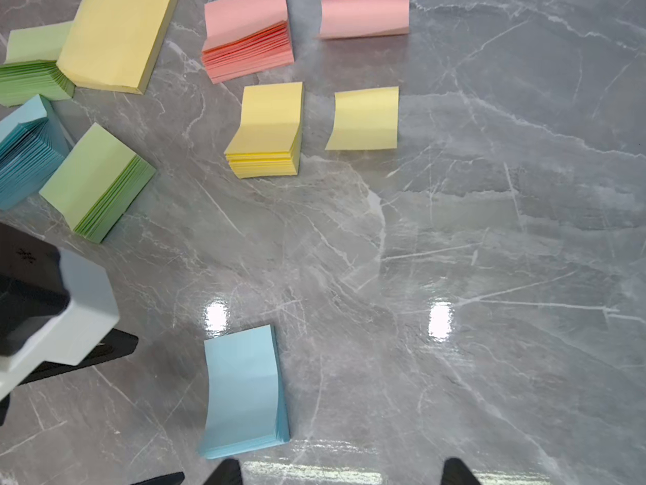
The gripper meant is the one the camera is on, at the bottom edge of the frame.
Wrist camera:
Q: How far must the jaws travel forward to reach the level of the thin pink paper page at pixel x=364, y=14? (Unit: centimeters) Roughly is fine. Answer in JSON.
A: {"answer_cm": 29}
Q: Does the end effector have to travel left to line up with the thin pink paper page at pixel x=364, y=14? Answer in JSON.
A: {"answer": false}
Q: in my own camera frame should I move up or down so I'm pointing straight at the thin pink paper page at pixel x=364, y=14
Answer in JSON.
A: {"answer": "up"}
